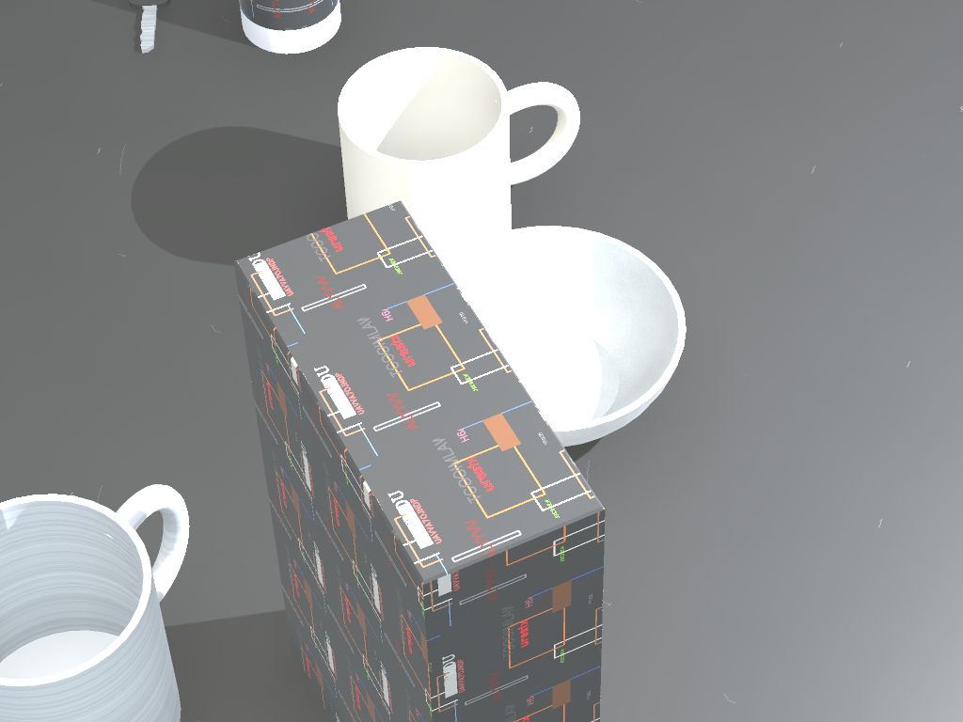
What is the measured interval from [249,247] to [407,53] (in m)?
0.115

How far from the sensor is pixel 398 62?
3.509ft

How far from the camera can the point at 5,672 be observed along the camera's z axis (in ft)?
3.113

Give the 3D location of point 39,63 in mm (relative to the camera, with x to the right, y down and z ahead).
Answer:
(-215, -145, 1182)

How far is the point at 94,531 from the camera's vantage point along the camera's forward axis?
2.971 feet

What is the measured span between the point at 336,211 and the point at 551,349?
131 mm

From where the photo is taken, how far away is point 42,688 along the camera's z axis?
2.776ft

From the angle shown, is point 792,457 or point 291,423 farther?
point 792,457

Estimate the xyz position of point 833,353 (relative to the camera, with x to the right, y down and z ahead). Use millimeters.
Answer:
(152, -3, 1050)

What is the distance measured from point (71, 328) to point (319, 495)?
0.306 meters

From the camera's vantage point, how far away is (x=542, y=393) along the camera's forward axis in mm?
1034

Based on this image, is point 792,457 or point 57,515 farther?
point 792,457

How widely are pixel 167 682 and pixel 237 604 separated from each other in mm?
70

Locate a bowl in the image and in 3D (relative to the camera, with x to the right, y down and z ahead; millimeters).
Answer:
(576, 322), at (41, -17, 1056)

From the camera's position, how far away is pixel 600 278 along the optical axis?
105.1 centimetres

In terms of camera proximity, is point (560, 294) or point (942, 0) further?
point (942, 0)

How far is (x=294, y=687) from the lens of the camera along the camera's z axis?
94.6cm

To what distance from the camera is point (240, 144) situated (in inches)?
44.96
